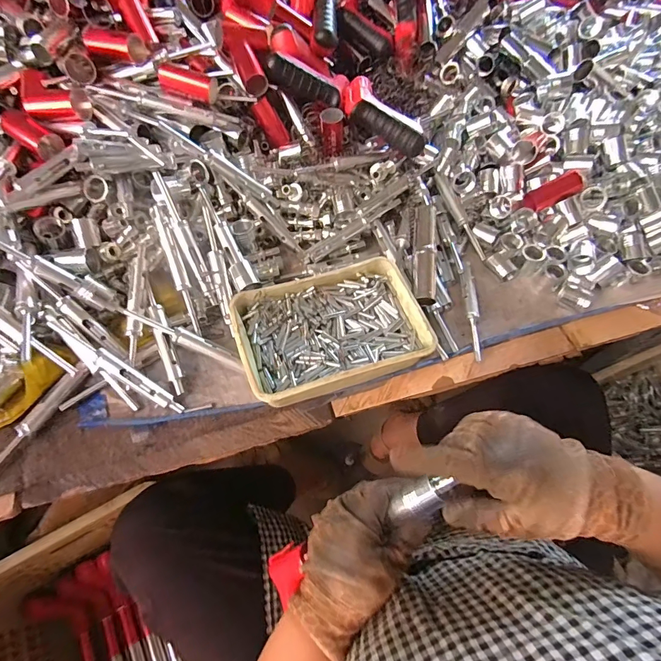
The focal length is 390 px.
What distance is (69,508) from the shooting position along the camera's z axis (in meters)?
0.685

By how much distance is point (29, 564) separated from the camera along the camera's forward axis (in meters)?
0.632

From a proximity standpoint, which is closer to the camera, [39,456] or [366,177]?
[39,456]

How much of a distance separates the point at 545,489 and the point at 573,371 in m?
0.395

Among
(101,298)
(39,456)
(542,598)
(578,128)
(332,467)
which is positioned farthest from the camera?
(332,467)

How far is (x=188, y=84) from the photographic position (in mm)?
456

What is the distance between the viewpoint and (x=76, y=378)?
1.337ft

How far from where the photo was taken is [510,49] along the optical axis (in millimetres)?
591

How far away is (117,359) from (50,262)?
0.402 ft

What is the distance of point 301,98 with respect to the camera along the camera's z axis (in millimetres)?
525

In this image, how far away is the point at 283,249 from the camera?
52.4 cm

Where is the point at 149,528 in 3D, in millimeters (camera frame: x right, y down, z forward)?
(-219, 240, 473)

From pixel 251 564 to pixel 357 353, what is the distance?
1.042ft

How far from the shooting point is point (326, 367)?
41.8cm

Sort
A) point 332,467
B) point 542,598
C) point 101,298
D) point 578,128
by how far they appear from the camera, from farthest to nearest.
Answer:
point 332,467 → point 578,128 → point 101,298 → point 542,598

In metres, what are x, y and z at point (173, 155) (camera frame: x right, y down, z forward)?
(-0.181, -0.202, 0.451)

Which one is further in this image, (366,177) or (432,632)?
(366,177)

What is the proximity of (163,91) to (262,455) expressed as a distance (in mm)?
721

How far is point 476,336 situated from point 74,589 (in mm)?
850

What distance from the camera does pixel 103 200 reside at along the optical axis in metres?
0.446

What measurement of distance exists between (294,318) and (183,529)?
0.306 metres

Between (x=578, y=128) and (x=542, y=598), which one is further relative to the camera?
(x=578, y=128)

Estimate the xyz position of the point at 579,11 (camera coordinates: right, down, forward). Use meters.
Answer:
(0.402, -0.514, 0.628)
